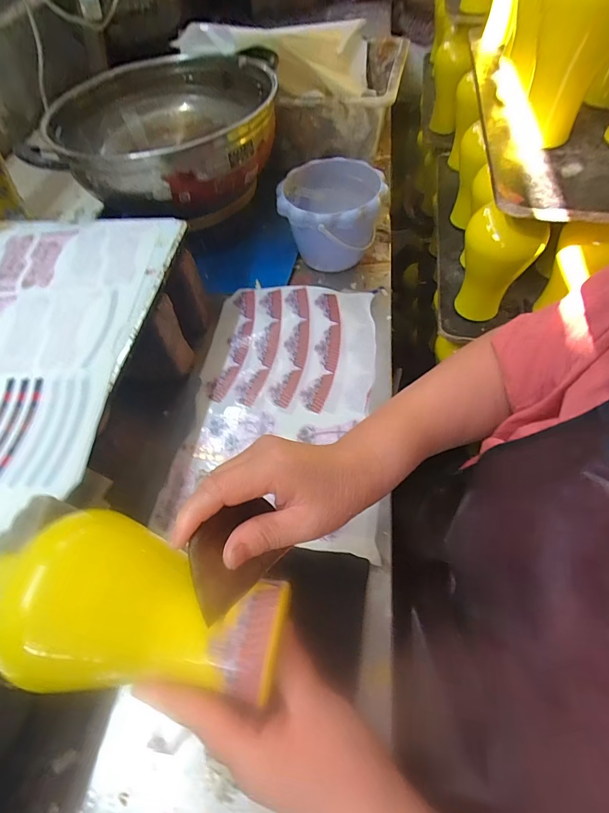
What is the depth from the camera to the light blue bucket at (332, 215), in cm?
63.4
